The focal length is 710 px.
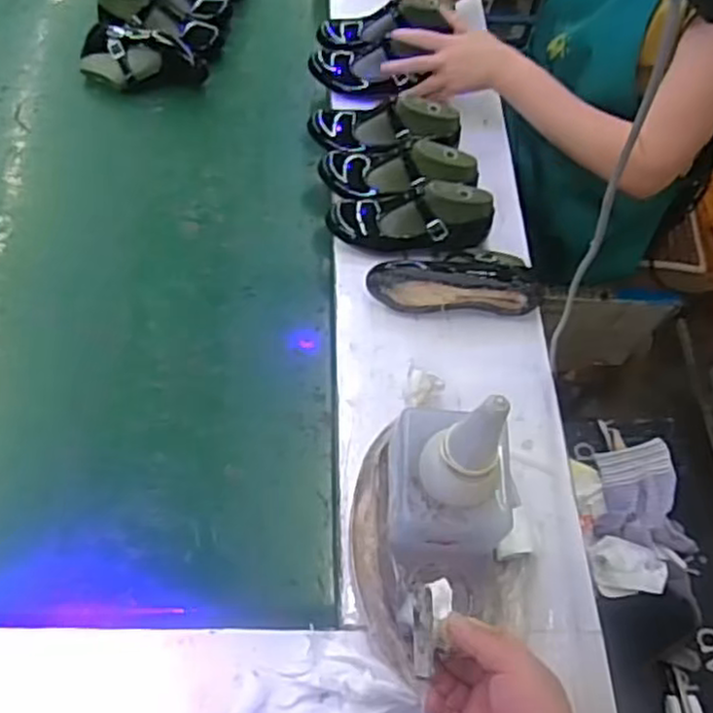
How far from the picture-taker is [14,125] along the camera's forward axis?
3.449 feet

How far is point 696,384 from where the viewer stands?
179.7cm

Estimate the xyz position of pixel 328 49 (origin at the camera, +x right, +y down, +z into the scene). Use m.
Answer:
(-0.042, -0.441, 1.034)

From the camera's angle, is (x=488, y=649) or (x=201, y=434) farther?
(x=201, y=434)

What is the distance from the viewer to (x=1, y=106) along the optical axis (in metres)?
1.068

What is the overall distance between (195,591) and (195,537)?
0.058 metres

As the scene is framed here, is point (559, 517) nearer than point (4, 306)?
Yes

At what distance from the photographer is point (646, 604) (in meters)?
0.796

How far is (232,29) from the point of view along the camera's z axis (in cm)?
117.9

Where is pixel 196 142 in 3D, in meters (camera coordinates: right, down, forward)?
(-0.240, -0.319, 1.057)

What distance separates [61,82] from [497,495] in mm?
932

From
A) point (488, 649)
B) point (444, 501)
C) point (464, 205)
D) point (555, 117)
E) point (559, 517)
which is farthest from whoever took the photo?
point (555, 117)

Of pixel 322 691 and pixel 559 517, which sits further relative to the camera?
pixel 559 517

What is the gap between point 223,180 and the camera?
1.022m

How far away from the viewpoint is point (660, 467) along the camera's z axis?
877 mm

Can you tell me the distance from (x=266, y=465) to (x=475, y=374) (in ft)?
0.895

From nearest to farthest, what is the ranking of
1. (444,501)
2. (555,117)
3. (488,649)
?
(488,649), (444,501), (555,117)

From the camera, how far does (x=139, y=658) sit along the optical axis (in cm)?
64.6

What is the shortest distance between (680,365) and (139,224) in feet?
4.593

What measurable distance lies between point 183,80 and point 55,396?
547 millimetres

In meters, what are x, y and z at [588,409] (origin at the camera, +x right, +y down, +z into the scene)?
(0.519, 0.121, 1.640)

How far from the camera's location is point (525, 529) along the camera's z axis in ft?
2.318

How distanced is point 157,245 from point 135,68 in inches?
12.38
